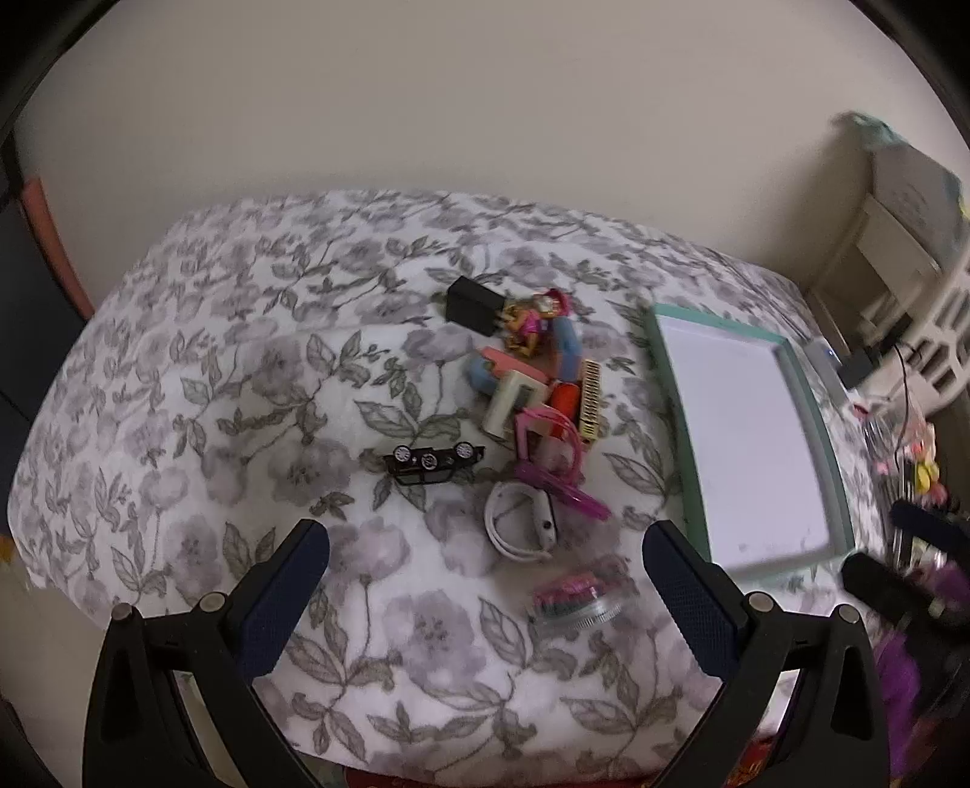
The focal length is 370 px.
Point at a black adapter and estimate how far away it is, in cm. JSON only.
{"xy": [473, 305], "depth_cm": 32.8}
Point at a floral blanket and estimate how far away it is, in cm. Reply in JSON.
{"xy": [254, 388], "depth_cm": 30.3}
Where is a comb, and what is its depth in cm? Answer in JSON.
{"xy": [591, 400], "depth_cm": 30.1}
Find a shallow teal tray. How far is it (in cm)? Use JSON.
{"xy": [679, 424], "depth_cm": 29.5}
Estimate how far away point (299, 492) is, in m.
0.260
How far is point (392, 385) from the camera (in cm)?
31.7
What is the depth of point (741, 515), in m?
0.271
